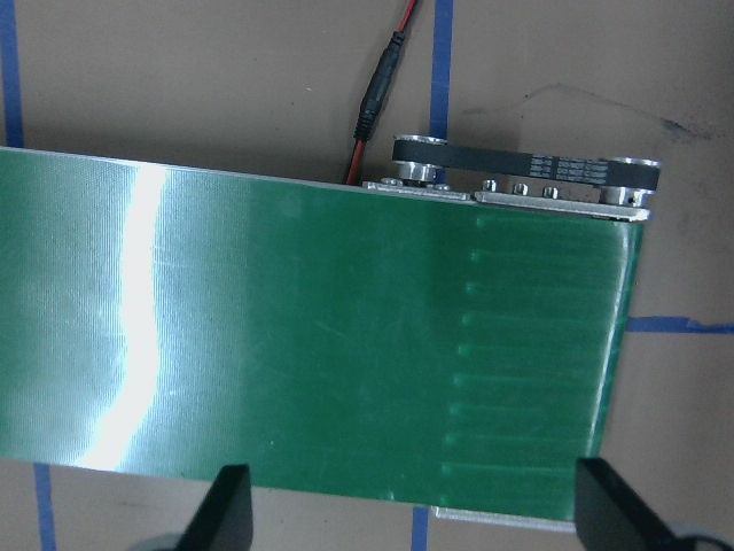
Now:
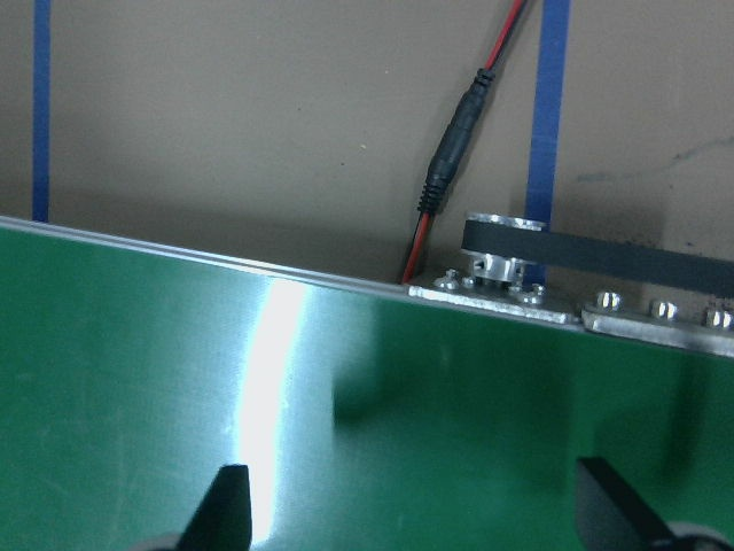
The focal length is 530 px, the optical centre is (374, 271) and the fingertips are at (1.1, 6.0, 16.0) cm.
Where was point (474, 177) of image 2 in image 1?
[392, 112]
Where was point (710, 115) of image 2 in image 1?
[545, 68]
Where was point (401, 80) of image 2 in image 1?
[336, 38]
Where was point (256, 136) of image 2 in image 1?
[219, 80]
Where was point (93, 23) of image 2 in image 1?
out of view
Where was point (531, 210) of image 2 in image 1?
[433, 135]
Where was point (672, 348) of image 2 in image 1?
[526, 208]
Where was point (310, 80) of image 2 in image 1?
[262, 36]
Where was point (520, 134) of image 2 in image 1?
[423, 81]
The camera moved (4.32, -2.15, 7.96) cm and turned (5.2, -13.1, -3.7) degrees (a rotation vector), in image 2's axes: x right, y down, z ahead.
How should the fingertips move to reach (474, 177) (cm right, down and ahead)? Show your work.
Same point in image 1: (392, 112)
Lens distortion: small
Corrected for the turn = (392, 112) rotated by (-5.2, 13.1, 3.7) degrees = (524, 164)
Parallax in x = 524 - 474 = 50 px
Pixels from centre = 524 - 374 = 150 px
Depth = (focal length * move right - pixels from centre * move ahead) / parallax = (530 * 4.32 - 150 * 7.96) / 50 = (2289.6 - 1194) / 50 = 1095.6 / 50 = 21.9 cm
Right of the camera = (x - centre x) * depth / focal length = (474 - 374) * 21.9 / 530 = 4.1 cm
Down from the camera = (y - centre y) * depth / focal length = (177 - 271) * 21.9 / 530 = -3.9 cm
From the fingertips = (right, down, depth) - fingertips = (4.1, -3.9, 21.9) - (1.1, 6.0, 16.0) = (3.0, -9.9, 5.9) cm
Is that point where the fingertips would close? no
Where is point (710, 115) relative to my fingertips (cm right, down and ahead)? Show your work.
Same point in image 1: (545, 68)
Lens distortion: small, but the point shifts too little to triangulate reliably
Estimated depth ~ 19.3 cm
Right of the camera = (x - centre x) * depth / focal length = (710 - 374) * 19.3 / 530 = 12.2 cm
Down from the camera = (y - centre y) * depth / focal length = (115 - 271) * 19.3 / 530 = -5.7 cm
From the fingertips = (right, down, depth) - fingertips = (12.2, -5.7, 19.3) - (1.1, 6.0, 16.0) = (11.1, -11.7, 3.3) cm
Is that point where the fingertips would close? no
